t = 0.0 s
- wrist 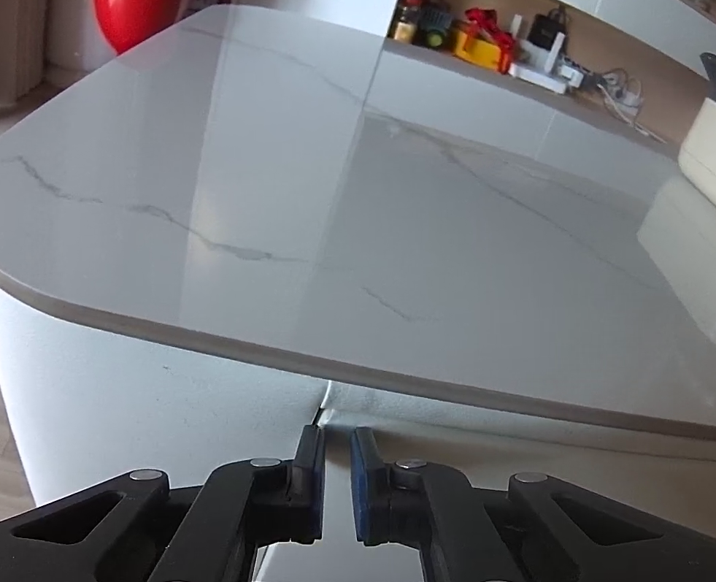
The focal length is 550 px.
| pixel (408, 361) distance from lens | 16.7 cm |
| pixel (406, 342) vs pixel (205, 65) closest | Pixel (406, 342) |
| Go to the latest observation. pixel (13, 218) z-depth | 16.4 cm |
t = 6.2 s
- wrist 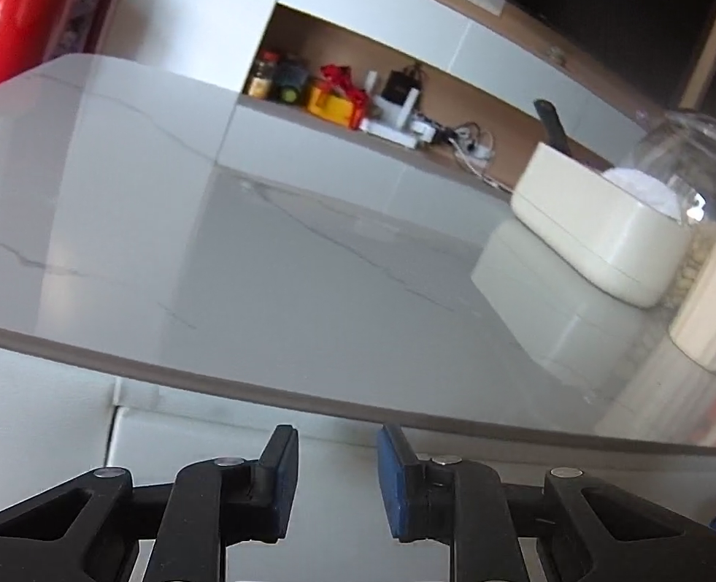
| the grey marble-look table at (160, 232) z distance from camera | 24.9 cm |
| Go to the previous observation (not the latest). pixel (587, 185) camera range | 38.6 cm |
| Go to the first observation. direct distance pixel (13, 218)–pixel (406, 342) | 14.3 cm |
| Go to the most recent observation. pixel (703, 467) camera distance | 32.9 cm |
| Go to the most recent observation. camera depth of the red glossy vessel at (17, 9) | 92.5 cm |
